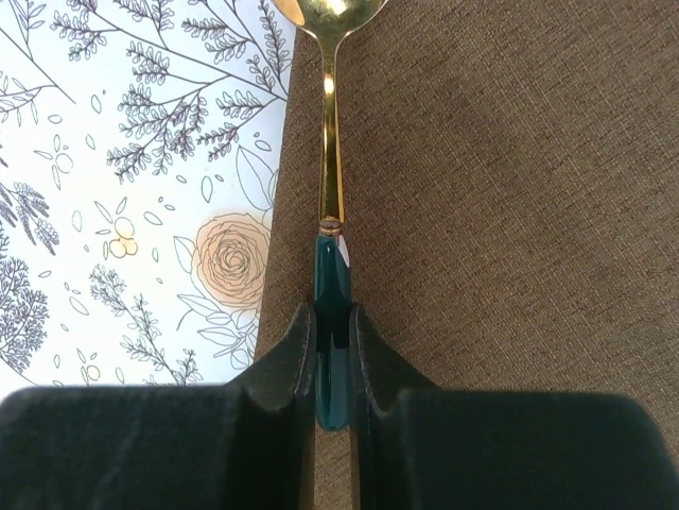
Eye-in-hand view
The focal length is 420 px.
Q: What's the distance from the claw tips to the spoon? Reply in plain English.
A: The gap is 95 mm.
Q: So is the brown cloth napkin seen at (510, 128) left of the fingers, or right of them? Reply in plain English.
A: Right, judging by the image.
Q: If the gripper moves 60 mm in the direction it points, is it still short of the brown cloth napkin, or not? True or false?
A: false
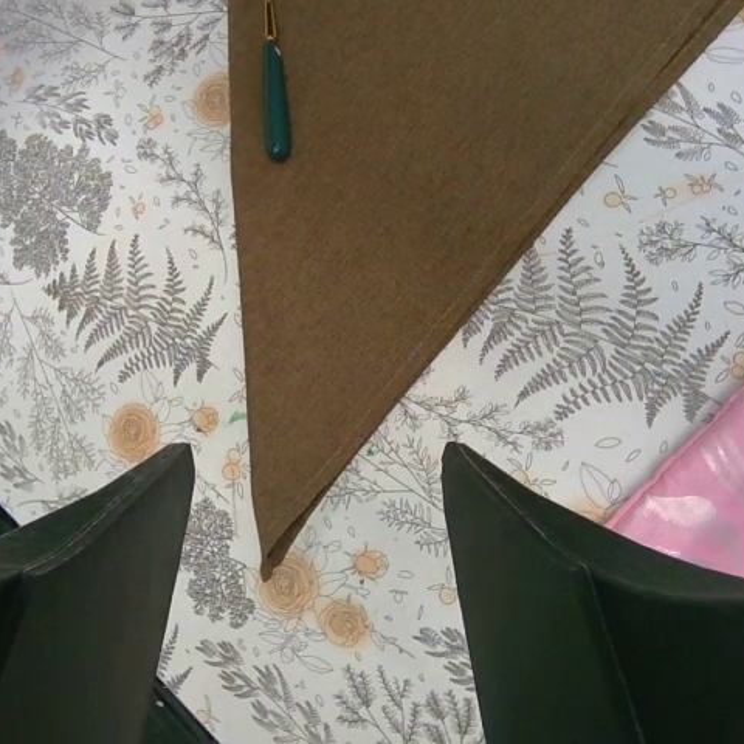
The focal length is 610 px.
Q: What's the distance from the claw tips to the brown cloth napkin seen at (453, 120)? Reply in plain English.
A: The gap is 285 mm.
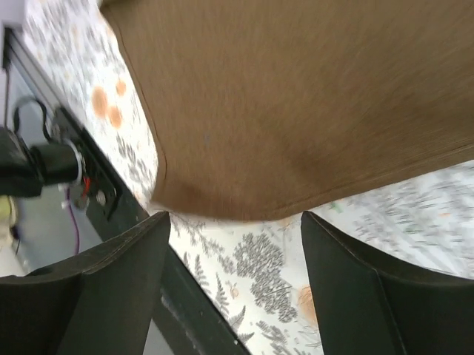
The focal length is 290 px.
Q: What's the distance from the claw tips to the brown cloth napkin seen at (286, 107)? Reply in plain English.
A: The gap is 112 mm.
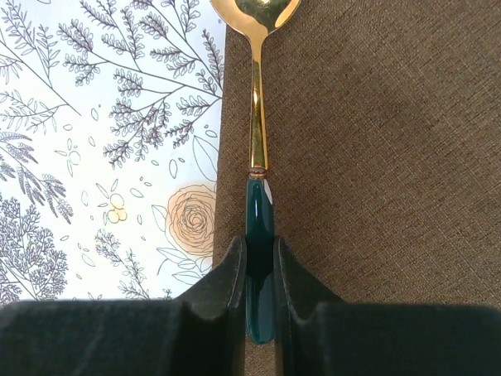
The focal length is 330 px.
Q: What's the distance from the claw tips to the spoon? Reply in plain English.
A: The gap is 95 mm.
